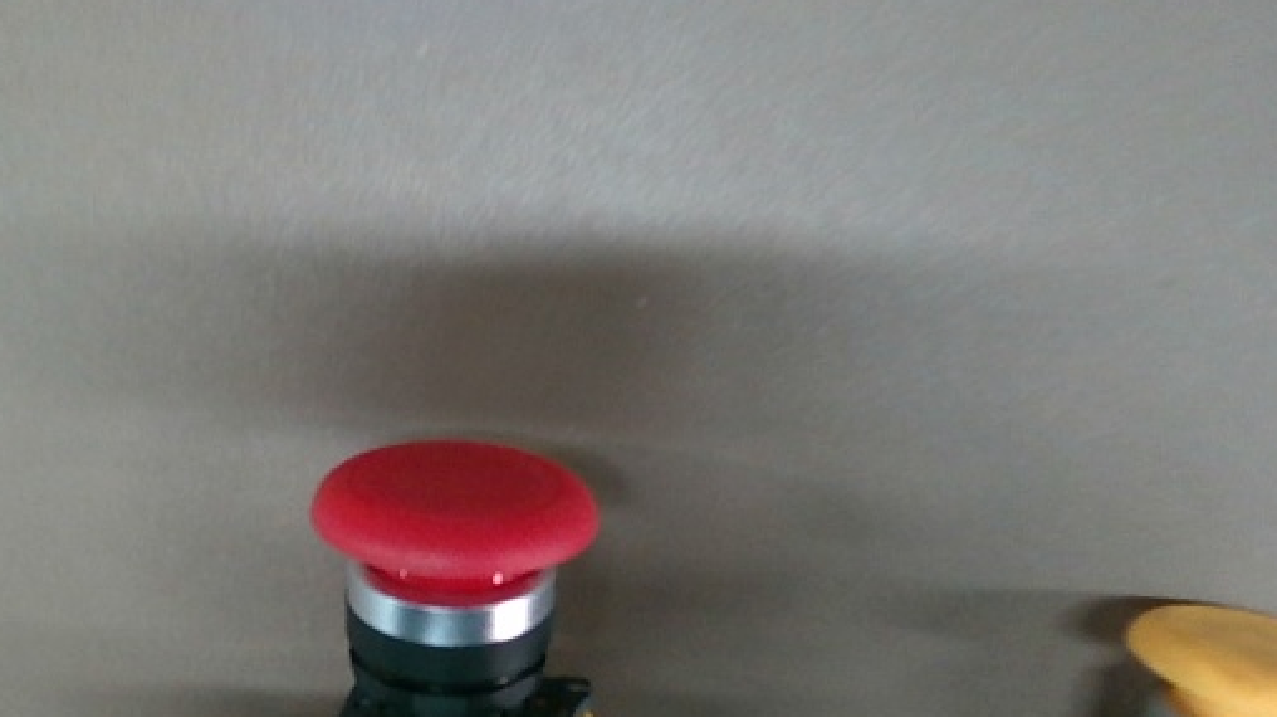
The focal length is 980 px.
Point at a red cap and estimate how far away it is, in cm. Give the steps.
Location: (451, 516)
Edges: (312, 520), (597, 520)
Size in pixels = 597 - 312 = 285 px
Real size ≈ 4.0 cm
Depth = focal length * real size / size in pixels = 980 * 4.0 / 285 = 13.8 cm
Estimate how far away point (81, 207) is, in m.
0.165
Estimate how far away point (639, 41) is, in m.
0.153
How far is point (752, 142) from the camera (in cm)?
15.5
